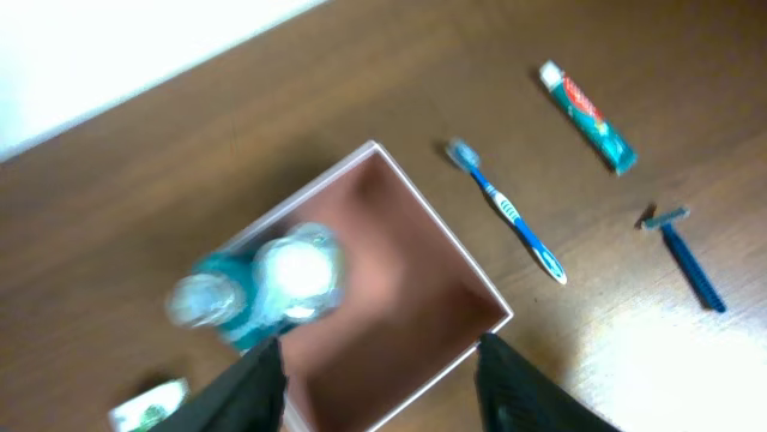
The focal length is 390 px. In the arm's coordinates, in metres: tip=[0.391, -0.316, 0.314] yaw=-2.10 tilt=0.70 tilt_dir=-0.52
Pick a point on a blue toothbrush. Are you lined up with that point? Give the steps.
Blue toothbrush: pixel (461, 154)
Where the gripper would land if lowered straight down: (384, 323)
Offset right in the image ≈ 0.083 m
Offset up in the image ≈ 0.179 m
Image right, in the arm's axes = (cos(yaw), sin(yaw)) = (cos(-2.10), sin(-2.10)) = (-0.505, -0.863)
Image up, in the arm's axes = (-sin(yaw), cos(yaw)) = (0.863, -0.505)
Move = offset right × image right + offset up × image up = 0.083 × (-0.505, -0.863) + 0.179 × (0.863, -0.505) = (0.113, -0.162) m
Goal = tip + move = (0.391, -0.316) + (0.113, -0.162) = (0.504, -0.478) m
Length of the move = √(0.113² + (-0.162)²) = 0.198 m
Lined up (within 0.02 m)? 0.198 ≥ 0.02, so no
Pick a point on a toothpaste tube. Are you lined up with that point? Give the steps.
Toothpaste tube: pixel (573, 102)
Where the gripper would land if lowered straight down: (384, 323)
Offset right in the image ≈ 0.212 m
Offset up in the image ≈ 0.243 m
Image right, in the arm's axes = (cos(yaw), sin(yaw)) = (cos(-2.10), sin(-2.10)) = (-0.505, -0.863)
Image up, in the arm's axes = (-sin(yaw), cos(yaw)) = (0.863, -0.505)
Move = offset right × image right + offset up × image up = 0.212 × (-0.505, -0.863) + 0.243 × (0.863, -0.505) = (0.103, -0.306) m
Goal = tip + move = (0.391, -0.316) + (0.103, -0.306) = (0.494, -0.622) m
Length of the move = √(0.103² + (-0.306)²) = 0.323 m
Lined up (within 0.02 m)? 0.323 ≥ 0.02, so no
